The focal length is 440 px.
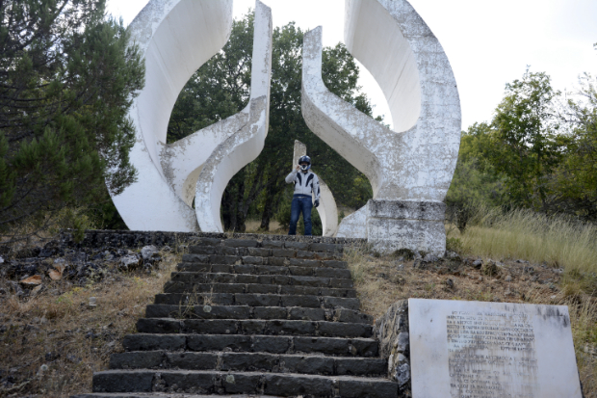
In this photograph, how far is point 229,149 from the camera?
8.51m

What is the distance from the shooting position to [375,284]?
576 cm

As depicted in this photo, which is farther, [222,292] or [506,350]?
[222,292]

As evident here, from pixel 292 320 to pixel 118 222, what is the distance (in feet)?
30.4

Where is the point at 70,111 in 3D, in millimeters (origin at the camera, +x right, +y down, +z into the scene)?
(-2331, -897, 4477)

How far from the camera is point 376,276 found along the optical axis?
622cm

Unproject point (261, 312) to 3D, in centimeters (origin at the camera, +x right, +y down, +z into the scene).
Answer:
(-41, 125, 480)

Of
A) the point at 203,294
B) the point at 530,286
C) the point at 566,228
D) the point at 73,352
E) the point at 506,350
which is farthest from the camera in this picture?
the point at 566,228

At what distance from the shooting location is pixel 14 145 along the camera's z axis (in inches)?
176

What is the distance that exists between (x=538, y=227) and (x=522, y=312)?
6.25 meters

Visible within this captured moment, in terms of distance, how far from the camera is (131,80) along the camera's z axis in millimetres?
5383

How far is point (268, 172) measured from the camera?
59.8ft

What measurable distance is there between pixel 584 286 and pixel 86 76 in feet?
23.2

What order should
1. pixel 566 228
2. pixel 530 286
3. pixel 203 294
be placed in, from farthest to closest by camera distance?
1. pixel 566 228
2. pixel 530 286
3. pixel 203 294

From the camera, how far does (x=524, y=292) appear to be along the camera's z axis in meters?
6.08

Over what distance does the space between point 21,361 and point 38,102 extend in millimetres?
2660

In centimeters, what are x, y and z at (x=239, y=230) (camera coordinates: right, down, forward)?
(-229, 123, 1694)

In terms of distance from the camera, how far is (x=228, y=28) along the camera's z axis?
34.8ft

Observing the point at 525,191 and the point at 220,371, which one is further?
the point at 525,191

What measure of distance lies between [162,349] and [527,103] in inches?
555

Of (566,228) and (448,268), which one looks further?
(566,228)

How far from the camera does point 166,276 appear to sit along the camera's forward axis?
560cm

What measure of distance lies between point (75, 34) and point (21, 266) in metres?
3.28
